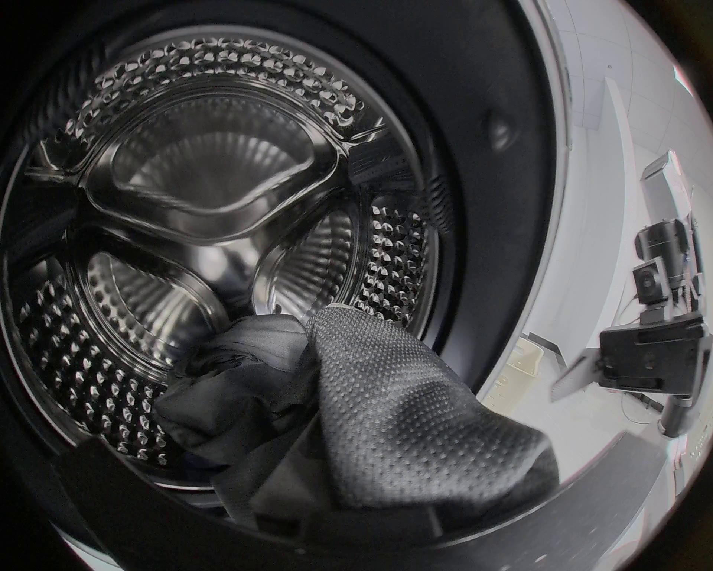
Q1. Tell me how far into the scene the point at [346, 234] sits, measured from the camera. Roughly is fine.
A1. 0.37 m.

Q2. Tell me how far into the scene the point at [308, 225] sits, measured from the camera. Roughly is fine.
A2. 0.30 m.

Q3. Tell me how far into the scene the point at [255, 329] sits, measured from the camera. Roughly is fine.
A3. 0.22 m.

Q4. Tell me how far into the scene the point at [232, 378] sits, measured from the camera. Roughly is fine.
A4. 0.14 m.

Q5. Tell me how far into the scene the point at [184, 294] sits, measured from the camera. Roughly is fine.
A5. 0.21 m.

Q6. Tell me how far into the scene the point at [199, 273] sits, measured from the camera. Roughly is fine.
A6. 0.21 m.

